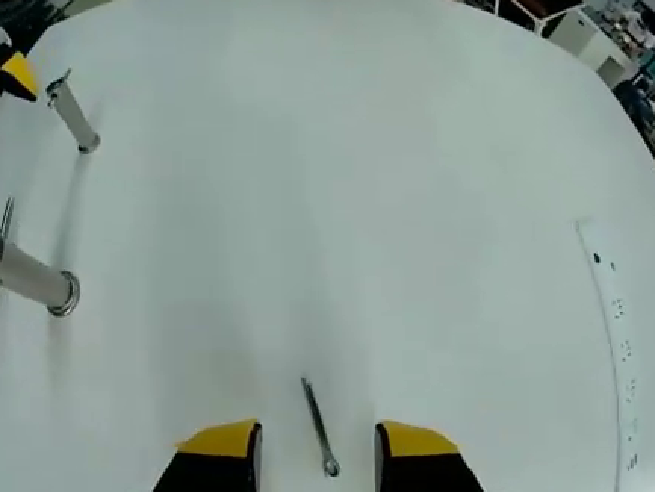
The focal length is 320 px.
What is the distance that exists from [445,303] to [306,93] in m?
0.175

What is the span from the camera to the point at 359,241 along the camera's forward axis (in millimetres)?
179

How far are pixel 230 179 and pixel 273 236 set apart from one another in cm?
4.5

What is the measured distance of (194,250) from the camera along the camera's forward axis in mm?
160

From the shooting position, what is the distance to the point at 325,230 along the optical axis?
17.8 centimetres

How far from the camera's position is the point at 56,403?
11.0 centimetres

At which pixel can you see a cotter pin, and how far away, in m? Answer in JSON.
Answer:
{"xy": [315, 411], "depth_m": 0.138}

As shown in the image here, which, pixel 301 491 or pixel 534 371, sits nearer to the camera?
pixel 301 491

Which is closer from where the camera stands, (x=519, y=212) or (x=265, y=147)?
(x=265, y=147)

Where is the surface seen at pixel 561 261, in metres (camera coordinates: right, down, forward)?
(0.191, 0.006, 0.209)

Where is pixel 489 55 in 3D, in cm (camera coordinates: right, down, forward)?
(21.5, -25.7, 32.9)

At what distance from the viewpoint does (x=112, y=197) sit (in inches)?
6.43

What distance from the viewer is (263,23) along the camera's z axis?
0.859 feet

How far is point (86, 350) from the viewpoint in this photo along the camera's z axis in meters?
0.127

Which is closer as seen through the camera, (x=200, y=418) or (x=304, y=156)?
(x=200, y=418)

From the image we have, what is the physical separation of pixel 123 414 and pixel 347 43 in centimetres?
33.6

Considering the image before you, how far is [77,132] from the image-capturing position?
155 millimetres

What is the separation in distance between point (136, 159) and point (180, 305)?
104 millimetres
